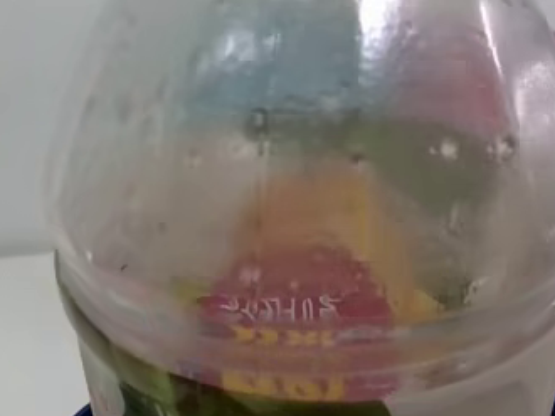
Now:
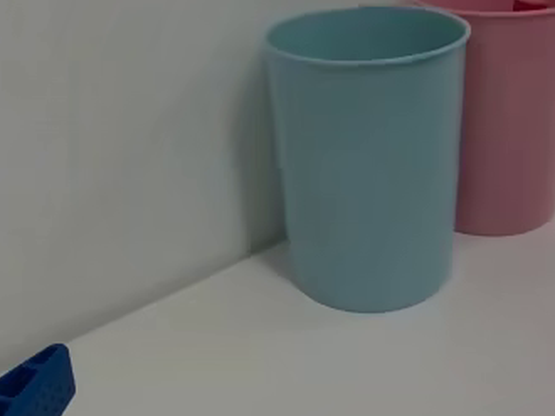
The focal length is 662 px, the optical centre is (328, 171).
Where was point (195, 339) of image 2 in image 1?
[21, 304]
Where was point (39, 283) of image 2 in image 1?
out of view
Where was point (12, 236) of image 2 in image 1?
out of view
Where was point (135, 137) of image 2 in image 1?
[23, 57]
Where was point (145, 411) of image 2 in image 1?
out of view
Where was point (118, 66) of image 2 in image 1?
out of view
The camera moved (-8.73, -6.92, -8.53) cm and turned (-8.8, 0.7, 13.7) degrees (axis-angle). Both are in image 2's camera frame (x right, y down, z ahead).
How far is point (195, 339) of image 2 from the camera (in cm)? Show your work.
Match in image 1: (21, 304)
Lens distortion: small
Without the rotation = (21, 304) rotated by (8.8, -0.7, -13.7) degrees = (47, 270)
Parallax in x = 47 - 195 = -148 px
Pixels from centre = 47 - 328 = -281 px
Depth = (focal length * move right - pixels from centre * move ahead) / parallax = (662 * (-8.73) - (-281) * (-8.53)) / (-148) = (-5779.26 - 2396.93) / (-148) = -8176.19 / (-148) = 55.2 cm
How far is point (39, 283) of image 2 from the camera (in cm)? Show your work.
Match in image 1: out of view, so can't triangulate
Depth by eye ~ 53.0 cm
